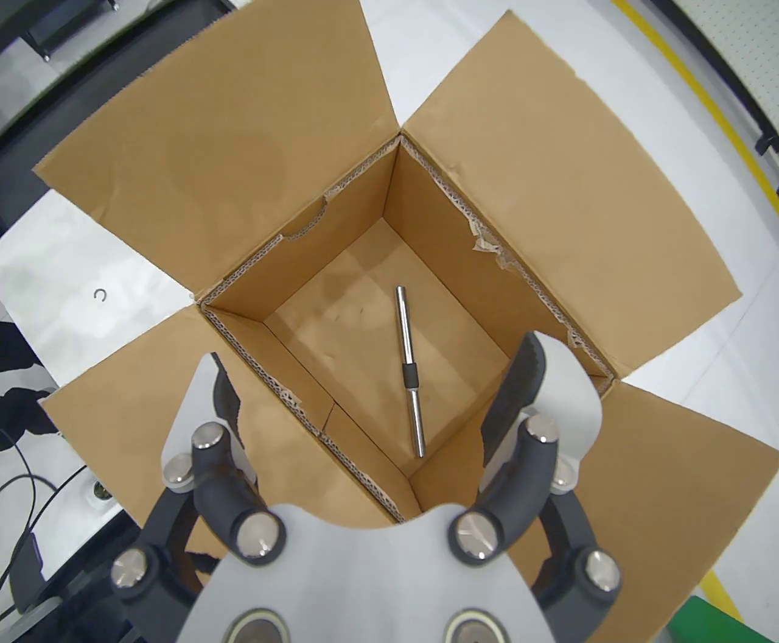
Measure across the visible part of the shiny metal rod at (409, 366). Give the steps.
Real span ≈ 22.2 cm
Edges: (400, 285), (419, 457)
Apparent span = √((419 − 400)² + (457 − 285)²) = 173 px
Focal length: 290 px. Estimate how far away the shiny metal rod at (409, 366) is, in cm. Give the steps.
Depth = focal length × real span / apparent span = 290 × 22.2 / 173 = 37.2 cm
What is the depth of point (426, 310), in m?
0.40
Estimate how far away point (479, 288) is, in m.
0.33
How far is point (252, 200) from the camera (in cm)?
21.5
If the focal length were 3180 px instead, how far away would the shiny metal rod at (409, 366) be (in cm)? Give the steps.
Depth = focal length × real span / apparent span = 3180 × 22.2 / 173 = 408.1 cm
